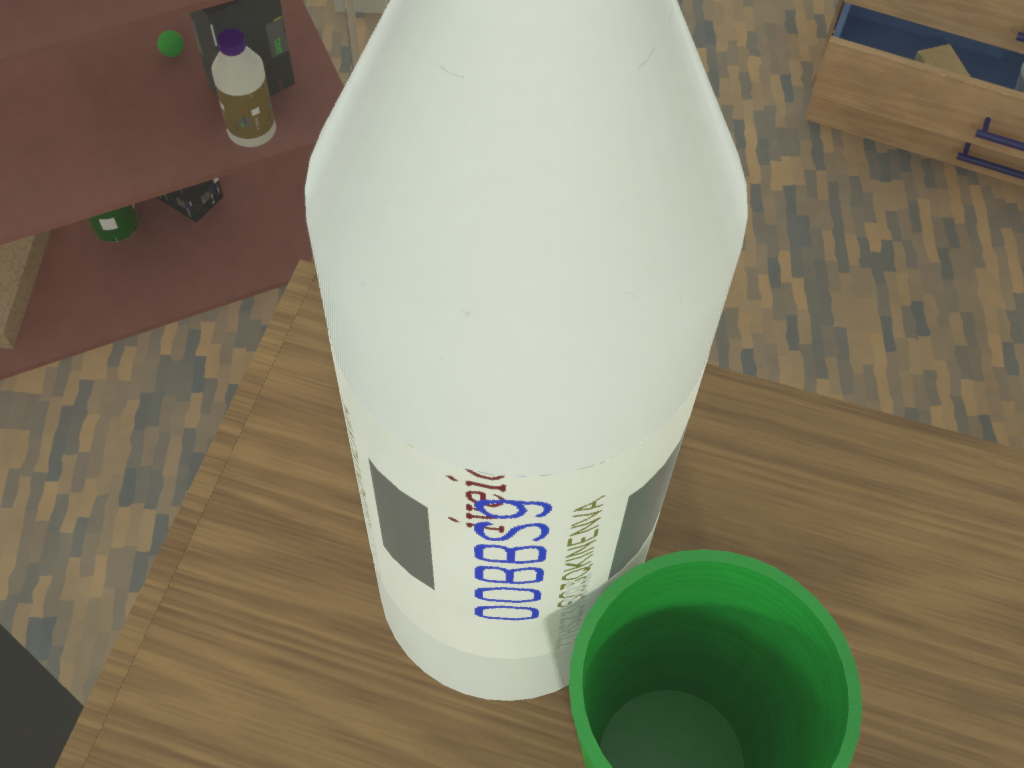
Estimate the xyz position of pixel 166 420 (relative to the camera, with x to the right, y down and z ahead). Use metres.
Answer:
(-0.455, 0.048, 1.664)

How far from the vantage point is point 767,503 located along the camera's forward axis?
39.3cm

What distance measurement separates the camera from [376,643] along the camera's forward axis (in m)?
0.368

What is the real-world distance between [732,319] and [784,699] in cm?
147.1

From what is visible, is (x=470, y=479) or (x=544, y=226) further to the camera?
(x=470, y=479)

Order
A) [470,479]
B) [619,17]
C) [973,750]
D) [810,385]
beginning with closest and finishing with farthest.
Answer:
[619,17]
[470,479]
[973,750]
[810,385]

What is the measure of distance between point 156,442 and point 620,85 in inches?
61.23

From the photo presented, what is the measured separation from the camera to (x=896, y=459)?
402 mm

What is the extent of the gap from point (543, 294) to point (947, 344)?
167.2cm

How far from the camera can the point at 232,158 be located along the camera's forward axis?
1.537 metres

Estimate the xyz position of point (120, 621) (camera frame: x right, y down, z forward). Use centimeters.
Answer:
(-47.3, 28.7, 152.9)

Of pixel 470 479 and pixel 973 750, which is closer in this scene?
pixel 470 479

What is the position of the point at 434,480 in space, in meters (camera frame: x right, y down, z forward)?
(-0.015, 0.018, 0.240)

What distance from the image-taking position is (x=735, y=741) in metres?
0.353

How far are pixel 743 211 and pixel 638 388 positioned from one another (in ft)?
0.114

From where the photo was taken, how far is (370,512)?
29.2 cm

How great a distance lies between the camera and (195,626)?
0.369 m

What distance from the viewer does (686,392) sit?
23.5cm

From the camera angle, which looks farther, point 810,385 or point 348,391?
point 810,385

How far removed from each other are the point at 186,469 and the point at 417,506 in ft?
4.703

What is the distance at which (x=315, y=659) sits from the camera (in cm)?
36.5

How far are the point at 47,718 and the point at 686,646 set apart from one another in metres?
0.991

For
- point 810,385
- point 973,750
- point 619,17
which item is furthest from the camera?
point 810,385
